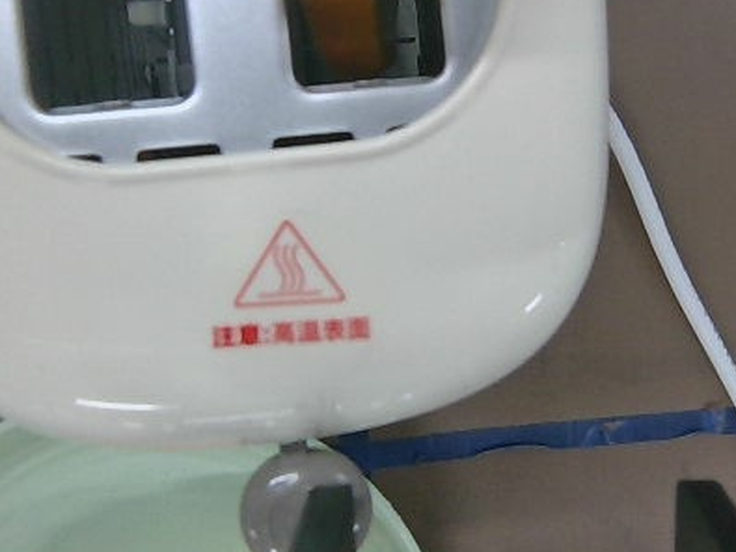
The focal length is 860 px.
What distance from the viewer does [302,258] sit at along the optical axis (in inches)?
5.62

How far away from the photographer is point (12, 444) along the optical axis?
0.940 ft

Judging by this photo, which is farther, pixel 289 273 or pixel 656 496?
pixel 656 496

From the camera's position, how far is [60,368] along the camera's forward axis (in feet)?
0.48

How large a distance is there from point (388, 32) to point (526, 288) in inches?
2.17

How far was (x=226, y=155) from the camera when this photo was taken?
0.14 metres

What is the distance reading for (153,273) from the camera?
0.470 ft

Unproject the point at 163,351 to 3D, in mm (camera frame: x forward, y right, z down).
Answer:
(145, -33, 12)

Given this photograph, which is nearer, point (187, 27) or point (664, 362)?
point (187, 27)

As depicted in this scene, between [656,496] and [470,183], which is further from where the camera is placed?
[656,496]

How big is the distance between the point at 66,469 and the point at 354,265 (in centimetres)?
19.4

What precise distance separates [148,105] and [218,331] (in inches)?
1.56

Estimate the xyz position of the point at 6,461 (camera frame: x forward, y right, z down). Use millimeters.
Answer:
(291, -114, 58)

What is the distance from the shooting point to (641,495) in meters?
0.31

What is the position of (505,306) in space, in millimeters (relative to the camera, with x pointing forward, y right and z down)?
(146, 23, 5)

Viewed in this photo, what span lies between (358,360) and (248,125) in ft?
0.14

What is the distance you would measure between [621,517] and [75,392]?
0.22 metres

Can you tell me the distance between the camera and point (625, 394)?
0.999 feet

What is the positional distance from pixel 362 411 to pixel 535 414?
170mm

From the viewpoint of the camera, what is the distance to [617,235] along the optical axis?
0.30 metres

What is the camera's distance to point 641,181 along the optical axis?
293 mm
